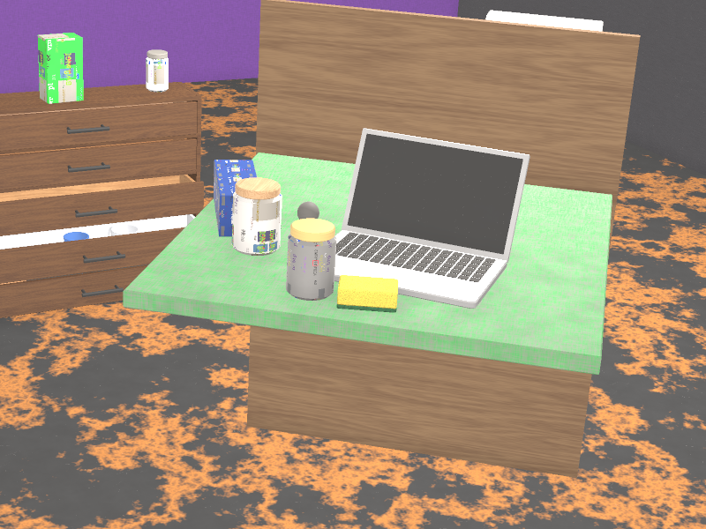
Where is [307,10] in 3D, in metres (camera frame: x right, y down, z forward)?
(-0.091, -0.510, 2.601)

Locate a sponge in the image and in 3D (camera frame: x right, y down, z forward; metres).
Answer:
(367, 294), at (0.022, 0.045, 1.976)

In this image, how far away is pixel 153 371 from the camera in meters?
3.205

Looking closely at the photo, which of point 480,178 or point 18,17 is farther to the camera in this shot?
point 18,17

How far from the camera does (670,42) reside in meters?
5.085

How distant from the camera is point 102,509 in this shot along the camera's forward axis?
8.626ft

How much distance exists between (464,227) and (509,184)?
0.105 m

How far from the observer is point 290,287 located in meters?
2.011

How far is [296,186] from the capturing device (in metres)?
2.518

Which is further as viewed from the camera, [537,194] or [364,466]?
[364,466]

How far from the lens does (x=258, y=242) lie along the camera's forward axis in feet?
7.070

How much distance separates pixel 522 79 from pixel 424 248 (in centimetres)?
53.0

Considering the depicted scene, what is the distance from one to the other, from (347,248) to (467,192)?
0.227m

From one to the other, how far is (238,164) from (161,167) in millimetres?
1248

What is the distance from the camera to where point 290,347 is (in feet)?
9.457

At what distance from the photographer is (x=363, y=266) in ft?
6.960

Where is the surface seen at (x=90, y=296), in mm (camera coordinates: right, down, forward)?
(-710, 87, 3509)

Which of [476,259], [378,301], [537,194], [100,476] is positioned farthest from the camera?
[100,476]
